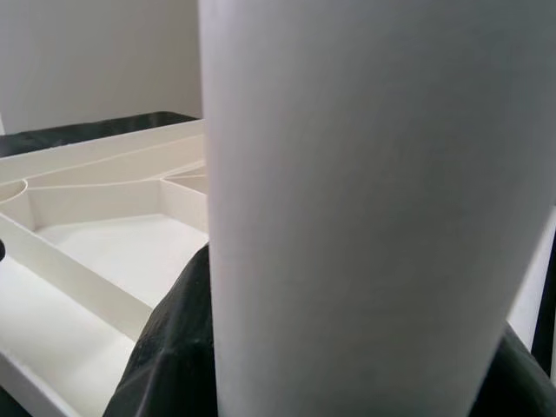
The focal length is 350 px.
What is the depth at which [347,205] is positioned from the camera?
46 mm

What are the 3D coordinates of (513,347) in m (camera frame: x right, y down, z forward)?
(0.043, 0.026, 0.064)

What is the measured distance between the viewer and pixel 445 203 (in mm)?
45

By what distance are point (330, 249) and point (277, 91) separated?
0.022 meters

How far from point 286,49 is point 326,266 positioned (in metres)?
0.029

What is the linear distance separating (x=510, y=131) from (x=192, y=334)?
55 millimetres

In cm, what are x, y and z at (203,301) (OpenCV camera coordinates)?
(-1.3, 1.8, 6.4)

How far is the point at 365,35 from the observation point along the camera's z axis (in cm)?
3.9

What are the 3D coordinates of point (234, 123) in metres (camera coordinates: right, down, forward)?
(-0.006, -0.011, 0.050)

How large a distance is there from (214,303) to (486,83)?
51mm

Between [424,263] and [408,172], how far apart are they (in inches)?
0.54

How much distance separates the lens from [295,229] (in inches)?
1.92

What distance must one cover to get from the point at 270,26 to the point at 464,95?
25 millimetres

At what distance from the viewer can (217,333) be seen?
0.060m

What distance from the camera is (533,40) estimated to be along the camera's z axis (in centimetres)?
4.0

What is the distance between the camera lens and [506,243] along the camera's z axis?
0.050 m

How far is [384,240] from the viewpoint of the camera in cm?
4.7

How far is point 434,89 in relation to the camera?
0.041 meters
